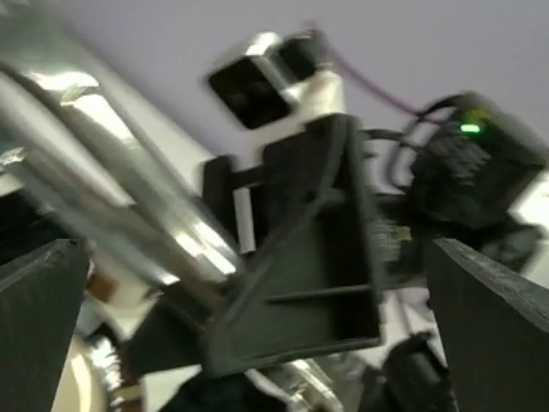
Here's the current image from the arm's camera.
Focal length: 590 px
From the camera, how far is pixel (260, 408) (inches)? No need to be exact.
23 in
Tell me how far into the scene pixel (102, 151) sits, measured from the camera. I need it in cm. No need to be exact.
20 cm
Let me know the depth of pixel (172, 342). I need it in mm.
243 mm
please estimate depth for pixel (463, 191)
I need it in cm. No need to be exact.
30 cm
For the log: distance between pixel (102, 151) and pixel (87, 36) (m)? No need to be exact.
0.86 m
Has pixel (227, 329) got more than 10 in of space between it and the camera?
nope
